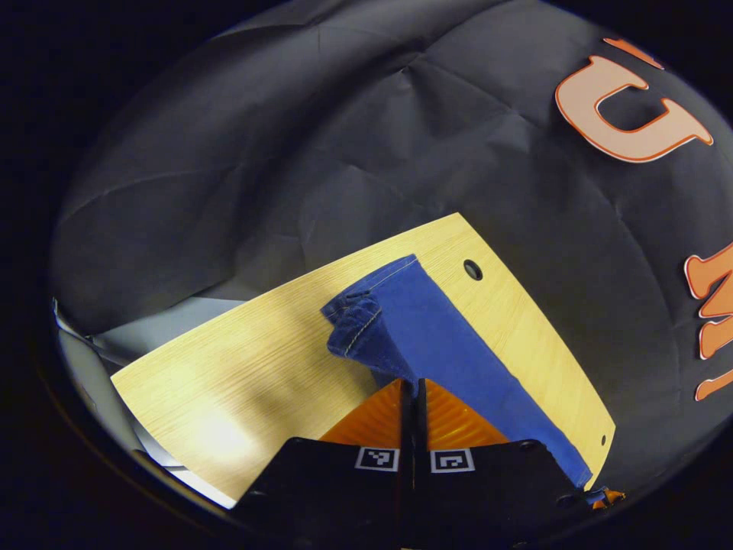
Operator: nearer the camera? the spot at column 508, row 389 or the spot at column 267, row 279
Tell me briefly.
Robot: Pretty sure it's the spot at column 508, row 389.
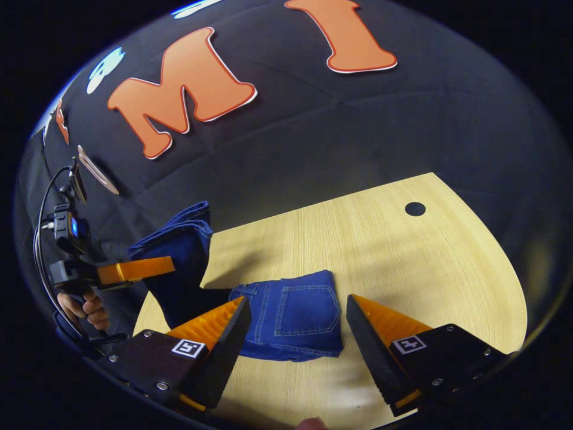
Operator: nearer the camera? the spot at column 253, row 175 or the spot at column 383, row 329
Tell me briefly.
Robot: Pretty sure it's the spot at column 383, row 329.
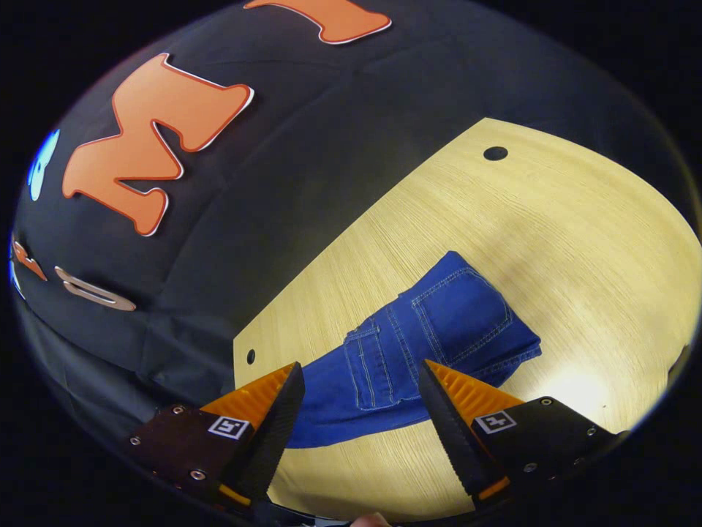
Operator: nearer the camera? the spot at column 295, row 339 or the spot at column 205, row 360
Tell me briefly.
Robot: Pretty sure it's the spot at column 295, row 339.
